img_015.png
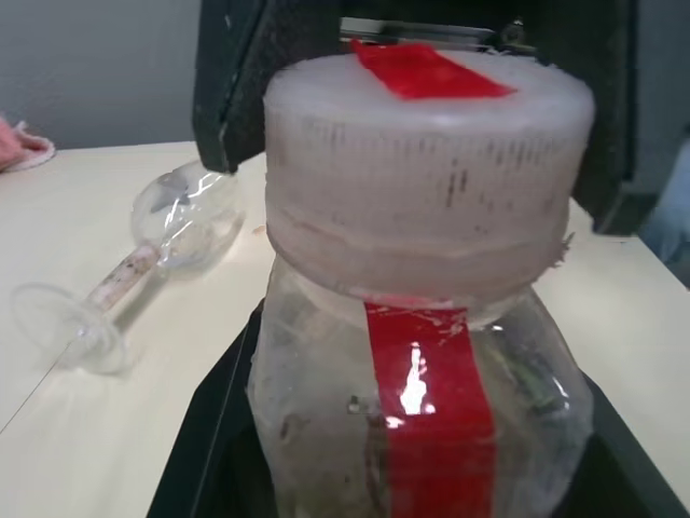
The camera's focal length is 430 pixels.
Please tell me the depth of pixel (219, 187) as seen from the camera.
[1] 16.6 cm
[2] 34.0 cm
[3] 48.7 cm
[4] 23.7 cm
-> [2] 34.0 cm
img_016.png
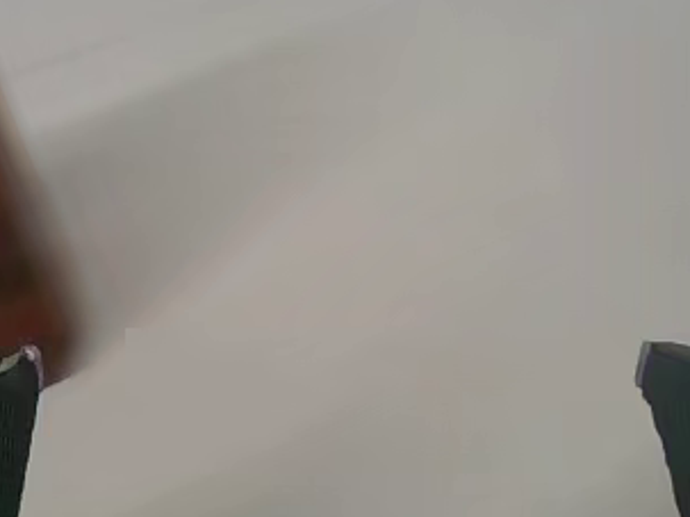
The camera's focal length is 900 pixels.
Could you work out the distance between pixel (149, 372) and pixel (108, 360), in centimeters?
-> 1.0 cm
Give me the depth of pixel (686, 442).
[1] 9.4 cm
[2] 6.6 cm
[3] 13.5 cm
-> [1] 9.4 cm
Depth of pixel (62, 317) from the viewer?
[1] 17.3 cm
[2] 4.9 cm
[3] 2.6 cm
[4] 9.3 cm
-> [1] 17.3 cm
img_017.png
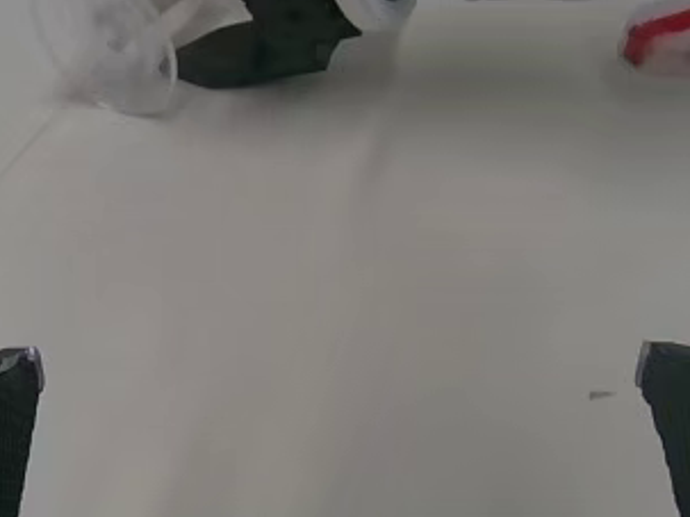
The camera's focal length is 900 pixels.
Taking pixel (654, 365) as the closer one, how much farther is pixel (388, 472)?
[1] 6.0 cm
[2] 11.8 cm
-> [2] 11.8 cm
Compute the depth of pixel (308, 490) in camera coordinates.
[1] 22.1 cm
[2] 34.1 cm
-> [1] 22.1 cm
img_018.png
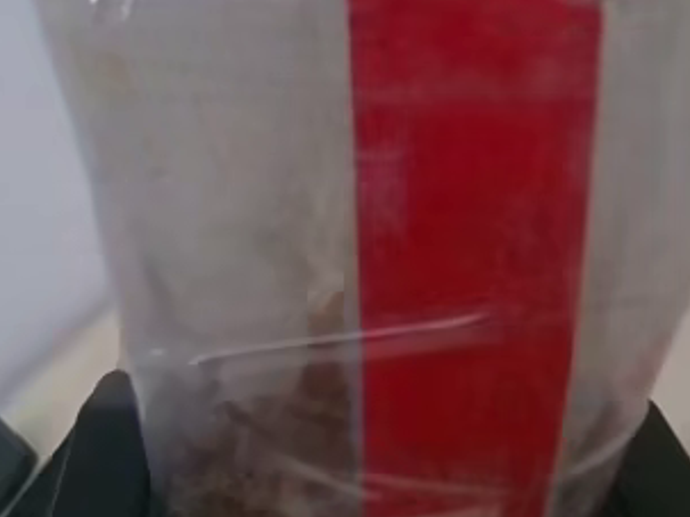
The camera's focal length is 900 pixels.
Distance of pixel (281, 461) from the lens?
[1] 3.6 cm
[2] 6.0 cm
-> [2] 6.0 cm
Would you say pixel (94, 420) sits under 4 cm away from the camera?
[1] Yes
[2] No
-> [2] No
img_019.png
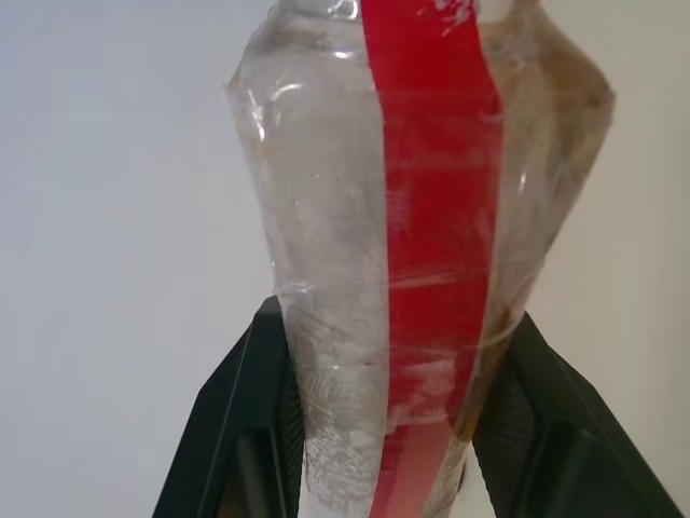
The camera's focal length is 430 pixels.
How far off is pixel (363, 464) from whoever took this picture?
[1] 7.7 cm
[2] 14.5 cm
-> [1] 7.7 cm
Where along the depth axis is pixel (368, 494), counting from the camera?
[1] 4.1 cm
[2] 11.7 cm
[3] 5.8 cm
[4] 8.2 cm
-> [4] 8.2 cm
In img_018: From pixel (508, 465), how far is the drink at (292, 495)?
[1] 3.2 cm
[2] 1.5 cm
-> [2] 1.5 cm
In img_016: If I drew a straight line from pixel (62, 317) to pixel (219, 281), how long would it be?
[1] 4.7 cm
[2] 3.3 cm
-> [2] 3.3 cm
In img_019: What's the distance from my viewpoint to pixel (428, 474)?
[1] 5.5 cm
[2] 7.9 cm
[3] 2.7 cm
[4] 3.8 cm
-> [2] 7.9 cm
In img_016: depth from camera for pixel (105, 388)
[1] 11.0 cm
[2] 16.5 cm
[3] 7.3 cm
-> [2] 16.5 cm
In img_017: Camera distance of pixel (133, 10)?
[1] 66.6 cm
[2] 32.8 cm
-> [2] 32.8 cm
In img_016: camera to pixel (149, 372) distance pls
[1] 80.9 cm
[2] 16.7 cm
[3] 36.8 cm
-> [2] 16.7 cm
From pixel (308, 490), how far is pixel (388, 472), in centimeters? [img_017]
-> 2.0 cm
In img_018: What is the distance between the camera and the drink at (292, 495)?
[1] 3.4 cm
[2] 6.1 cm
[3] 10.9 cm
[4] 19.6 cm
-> [2] 6.1 cm
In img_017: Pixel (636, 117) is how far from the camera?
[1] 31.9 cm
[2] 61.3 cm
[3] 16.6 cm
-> [1] 31.9 cm
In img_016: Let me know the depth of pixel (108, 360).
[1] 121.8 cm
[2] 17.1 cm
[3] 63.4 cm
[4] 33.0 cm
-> [2] 17.1 cm
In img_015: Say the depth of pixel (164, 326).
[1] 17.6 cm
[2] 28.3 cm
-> [2] 28.3 cm
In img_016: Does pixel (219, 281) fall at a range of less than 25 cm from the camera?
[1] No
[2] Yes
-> [2] Yes
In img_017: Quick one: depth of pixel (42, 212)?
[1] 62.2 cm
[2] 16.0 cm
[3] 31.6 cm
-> [3] 31.6 cm
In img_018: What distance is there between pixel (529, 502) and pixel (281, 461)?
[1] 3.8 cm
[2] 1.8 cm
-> [2] 1.8 cm
